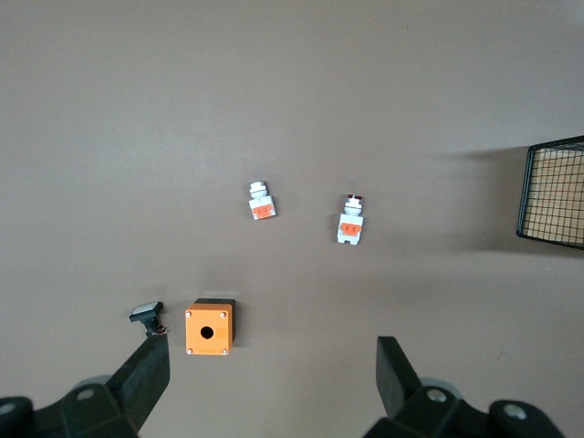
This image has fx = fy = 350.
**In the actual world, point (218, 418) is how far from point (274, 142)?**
20.6 in

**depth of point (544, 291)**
24.6 in

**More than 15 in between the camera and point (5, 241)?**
Yes

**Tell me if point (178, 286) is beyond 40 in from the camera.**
No

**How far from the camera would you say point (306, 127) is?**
23.8 in

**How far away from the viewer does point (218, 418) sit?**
26.2 in

